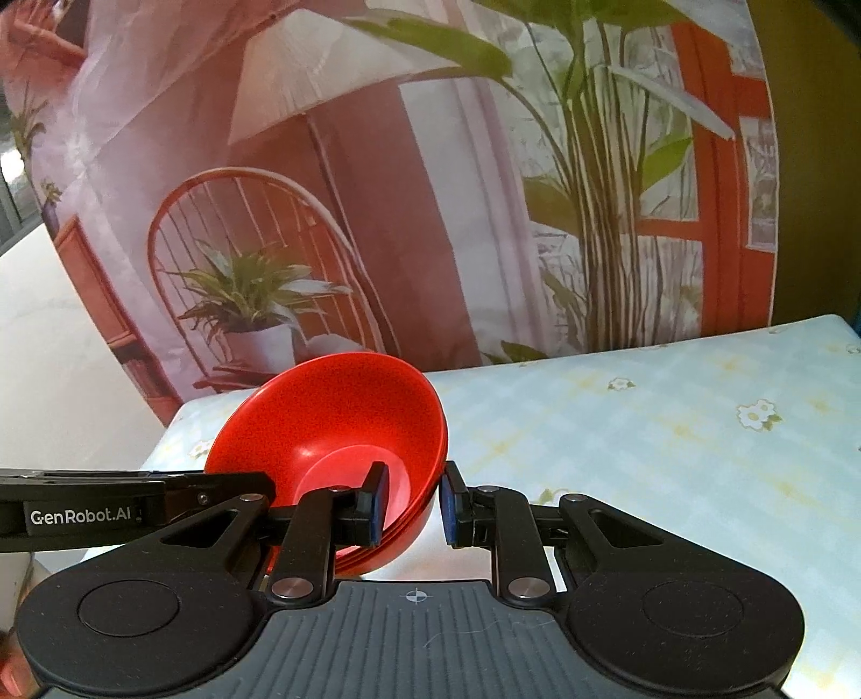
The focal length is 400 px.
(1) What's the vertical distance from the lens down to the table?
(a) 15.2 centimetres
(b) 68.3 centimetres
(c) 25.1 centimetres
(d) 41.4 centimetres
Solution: (c)
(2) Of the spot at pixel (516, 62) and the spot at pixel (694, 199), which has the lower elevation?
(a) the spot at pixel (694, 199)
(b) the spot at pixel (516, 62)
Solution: (a)
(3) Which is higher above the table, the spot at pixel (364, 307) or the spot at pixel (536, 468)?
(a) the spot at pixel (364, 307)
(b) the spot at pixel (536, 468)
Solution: (a)
